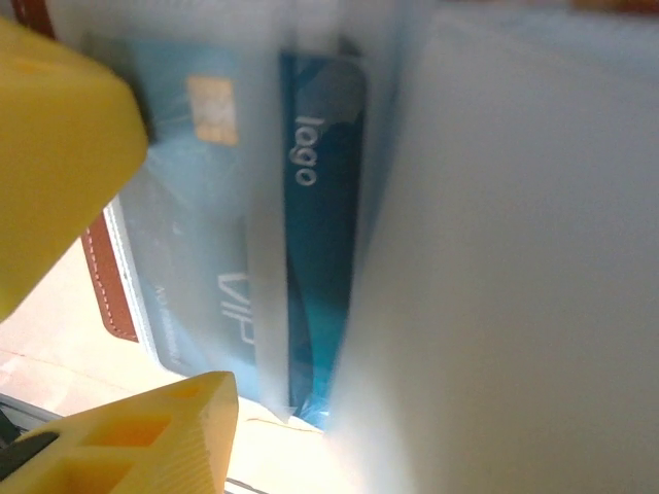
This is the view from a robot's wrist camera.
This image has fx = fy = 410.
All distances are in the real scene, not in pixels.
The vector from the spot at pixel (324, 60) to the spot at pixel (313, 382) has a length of 8.6 centimetres.
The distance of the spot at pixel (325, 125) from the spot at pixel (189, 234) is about 4.5 centimetres.
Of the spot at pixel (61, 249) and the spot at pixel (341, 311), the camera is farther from the spot at pixel (341, 311).
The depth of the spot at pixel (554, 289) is 7.0 centimetres.
